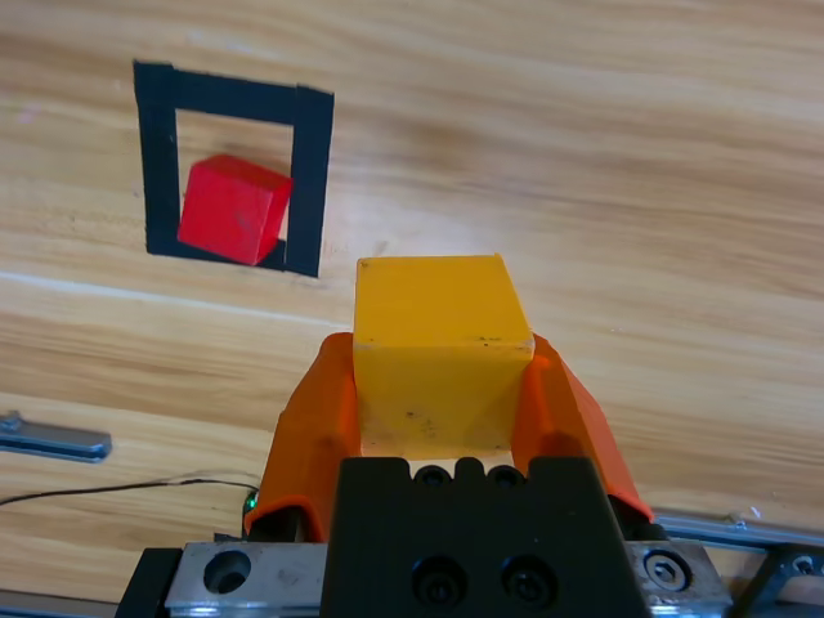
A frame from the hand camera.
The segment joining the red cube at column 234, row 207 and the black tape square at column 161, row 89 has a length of 8.0 cm.
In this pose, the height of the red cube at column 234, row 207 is 4.0 cm.
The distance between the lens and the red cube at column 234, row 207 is 24.3 cm.
